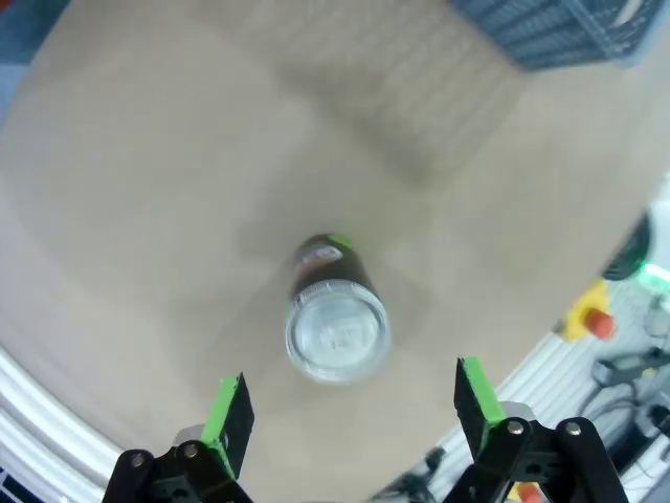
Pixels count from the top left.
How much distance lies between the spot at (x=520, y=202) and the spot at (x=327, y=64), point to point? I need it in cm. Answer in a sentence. The direct distance between the spot at (x=520, y=202) and the spot at (x=327, y=64) works out to 21.2 cm.
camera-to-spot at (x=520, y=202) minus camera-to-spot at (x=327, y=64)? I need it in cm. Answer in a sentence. Relative to the camera, the spot at (x=520, y=202) is deeper than the spot at (x=327, y=64) by 4.7 cm.
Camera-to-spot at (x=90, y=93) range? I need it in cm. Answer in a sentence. From the lens, the spot at (x=90, y=93) is about 26.3 cm away.
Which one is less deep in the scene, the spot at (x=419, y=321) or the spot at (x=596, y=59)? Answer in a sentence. In this photo, of the spot at (x=419, y=321) and the spot at (x=596, y=59), the one closer to the camera is the spot at (x=596, y=59).
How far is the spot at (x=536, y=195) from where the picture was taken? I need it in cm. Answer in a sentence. As far as I can tell, the spot at (x=536, y=195) is 32.2 cm from the camera.
